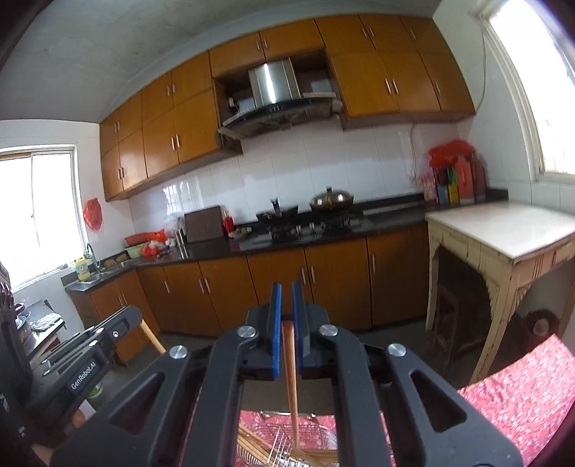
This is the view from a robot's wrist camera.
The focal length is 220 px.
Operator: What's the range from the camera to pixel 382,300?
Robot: 51.2 inches.
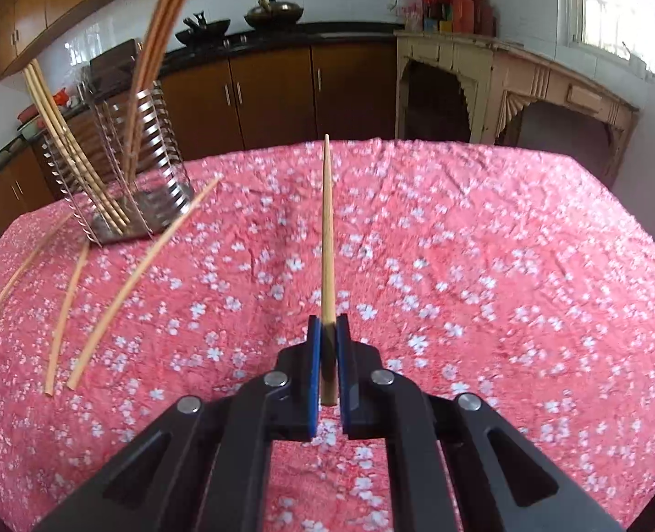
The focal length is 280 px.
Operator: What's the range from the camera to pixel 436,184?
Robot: 10.9 inches.
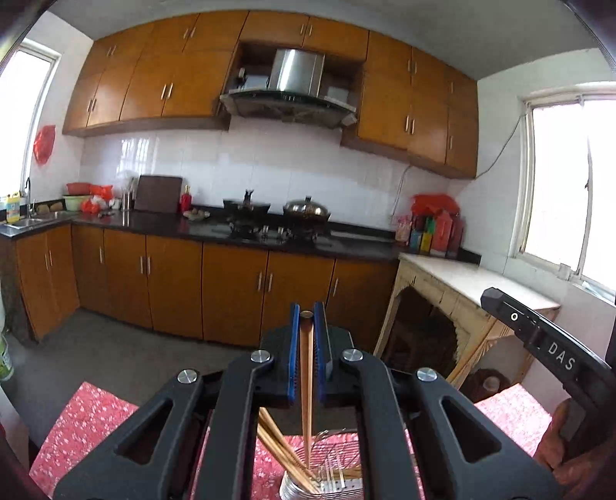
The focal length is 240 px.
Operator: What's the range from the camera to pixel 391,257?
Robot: 54.9 inches.
